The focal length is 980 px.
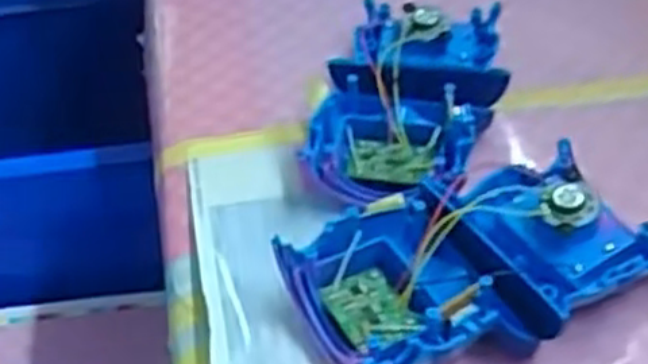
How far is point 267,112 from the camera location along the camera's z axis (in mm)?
561

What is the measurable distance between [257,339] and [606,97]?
24.7 cm

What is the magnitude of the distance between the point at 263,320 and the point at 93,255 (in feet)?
1.021

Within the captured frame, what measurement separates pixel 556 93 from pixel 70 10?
451 millimetres

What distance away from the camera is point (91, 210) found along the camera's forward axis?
0.696m

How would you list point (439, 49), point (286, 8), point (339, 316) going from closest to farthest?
point (339, 316) → point (439, 49) → point (286, 8)

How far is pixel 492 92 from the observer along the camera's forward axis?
51.2 centimetres

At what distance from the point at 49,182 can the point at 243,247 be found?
26.7 centimetres

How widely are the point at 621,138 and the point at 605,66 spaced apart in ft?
0.201

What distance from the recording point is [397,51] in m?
0.530

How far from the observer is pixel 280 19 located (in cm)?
60.6

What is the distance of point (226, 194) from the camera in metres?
0.496

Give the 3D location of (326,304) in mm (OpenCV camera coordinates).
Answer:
(1, 52, 423)

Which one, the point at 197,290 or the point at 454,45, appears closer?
the point at 197,290

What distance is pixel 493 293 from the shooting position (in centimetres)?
40.1

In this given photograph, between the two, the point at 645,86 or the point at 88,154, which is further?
the point at 88,154

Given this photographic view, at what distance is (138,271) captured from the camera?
72.2cm

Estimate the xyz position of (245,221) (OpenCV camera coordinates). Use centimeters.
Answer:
(-3.9, 2.0, 48.4)

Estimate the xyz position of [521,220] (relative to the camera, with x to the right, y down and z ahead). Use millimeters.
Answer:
(87, 17, 434)

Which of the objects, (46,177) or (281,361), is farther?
(46,177)

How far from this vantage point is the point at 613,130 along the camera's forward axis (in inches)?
20.50

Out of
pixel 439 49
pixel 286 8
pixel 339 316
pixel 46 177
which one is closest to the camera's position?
pixel 339 316

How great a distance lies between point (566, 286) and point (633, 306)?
1.55 inches
